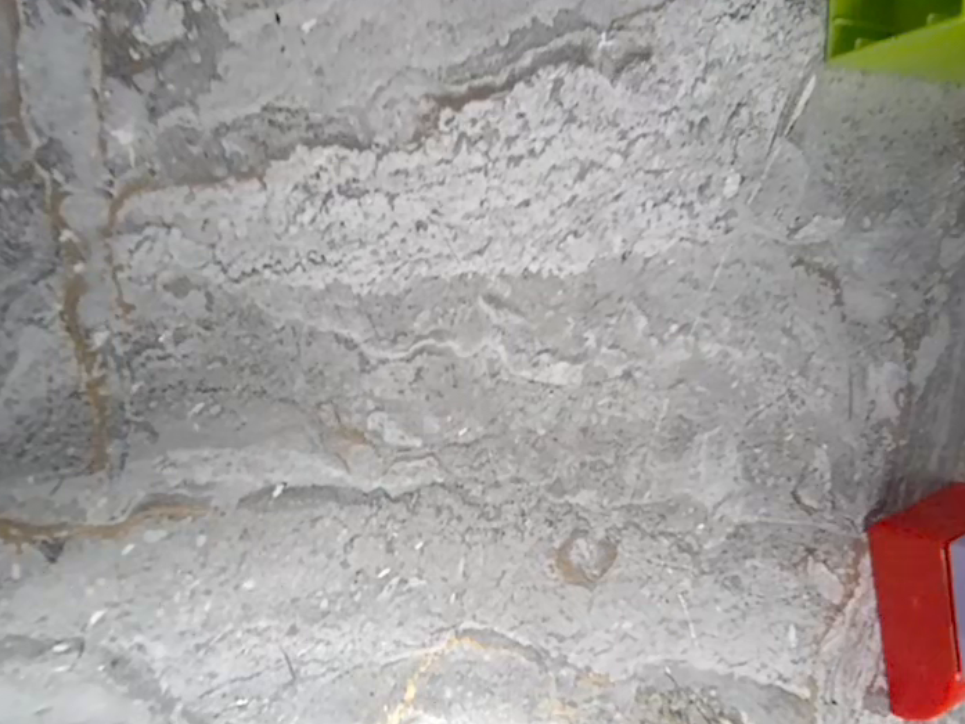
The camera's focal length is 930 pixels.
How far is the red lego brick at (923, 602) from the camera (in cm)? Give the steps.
Real span ≈ 5.3 cm
Opposite edges: (892, 709), (959, 483)
Apparent span = √((959 - 892)² + (709 - 483)²) = 236 px
Depth = focal length · real span / apparent span = 930 · 5.3 / 236 = 20.9 cm
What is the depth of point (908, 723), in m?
0.232
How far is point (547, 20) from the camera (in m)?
0.171
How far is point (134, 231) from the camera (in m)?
0.148
